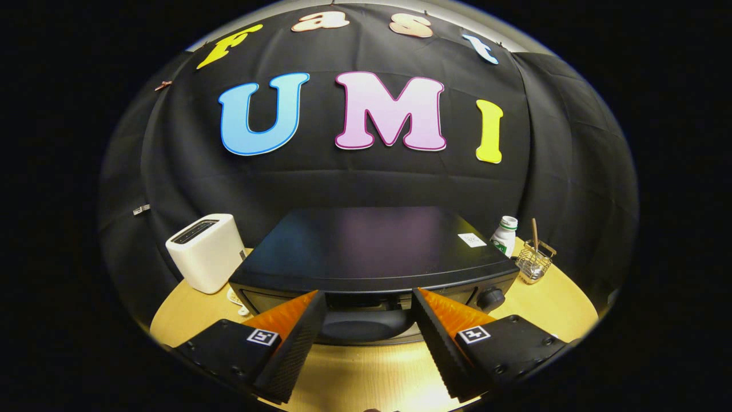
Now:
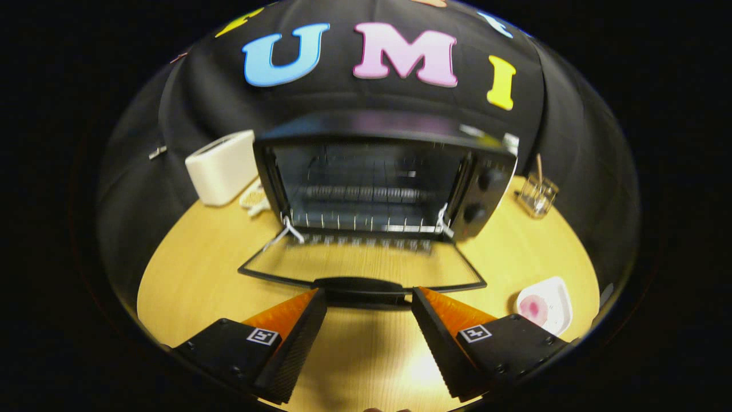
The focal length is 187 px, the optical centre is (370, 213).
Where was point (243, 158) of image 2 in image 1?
[225, 249]
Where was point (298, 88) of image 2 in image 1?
[278, 163]
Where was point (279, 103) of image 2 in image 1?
[258, 179]
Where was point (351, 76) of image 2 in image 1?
[333, 148]
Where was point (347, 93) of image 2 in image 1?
[330, 170]
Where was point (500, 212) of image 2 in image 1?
hidden
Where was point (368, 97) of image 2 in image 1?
[353, 174]
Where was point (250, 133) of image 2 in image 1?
[230, 218]
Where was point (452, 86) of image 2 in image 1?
[440, 149]
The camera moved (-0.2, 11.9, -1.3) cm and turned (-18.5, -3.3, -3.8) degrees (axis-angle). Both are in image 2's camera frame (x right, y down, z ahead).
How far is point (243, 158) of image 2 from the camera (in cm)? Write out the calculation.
In image 1: (225, 249)
Lens distortion: too large to triangulate
Depth by eye ≈ 39.3 cm
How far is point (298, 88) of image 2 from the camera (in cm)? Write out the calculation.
In image 1: (278, 163)
Lens distortion: too large to triangulate
Depth by eye ≈ 43.2 cm
